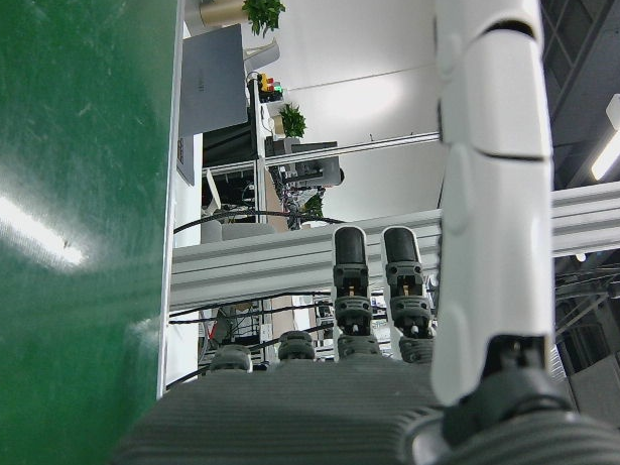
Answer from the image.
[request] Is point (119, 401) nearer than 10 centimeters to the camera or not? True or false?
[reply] False.
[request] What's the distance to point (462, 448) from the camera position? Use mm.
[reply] It's about 64 millimeters away.
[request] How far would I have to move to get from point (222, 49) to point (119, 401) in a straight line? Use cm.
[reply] approx 111.6 centimeters
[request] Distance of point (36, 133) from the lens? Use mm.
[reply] 207 millimeters from the camera.
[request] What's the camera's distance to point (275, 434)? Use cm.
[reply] The depth is 7.4 centimeters.
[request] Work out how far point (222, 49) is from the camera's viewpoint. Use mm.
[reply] Point (222, 49) sits about 1201 millimeters away.
